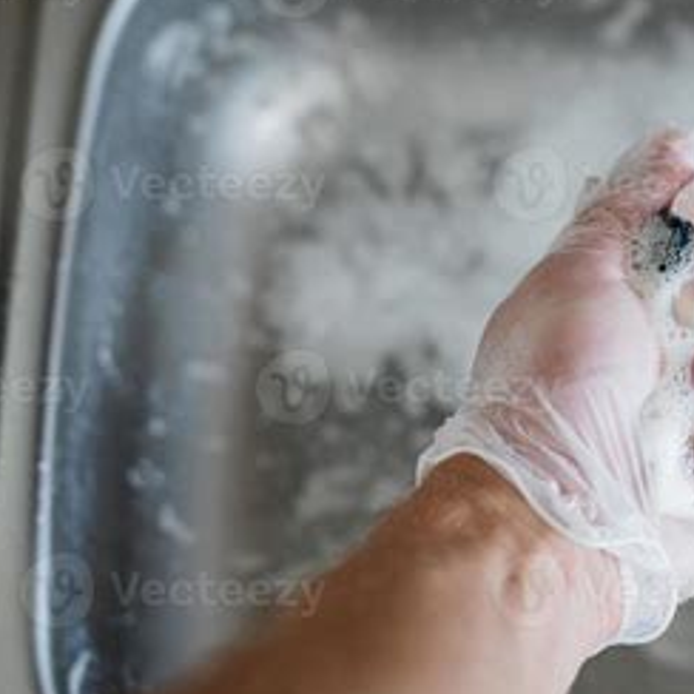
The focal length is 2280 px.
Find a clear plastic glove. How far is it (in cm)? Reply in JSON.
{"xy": [632, 371], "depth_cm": 68.5}
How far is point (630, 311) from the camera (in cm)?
69.1
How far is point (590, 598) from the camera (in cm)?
65.6
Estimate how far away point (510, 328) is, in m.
0.686
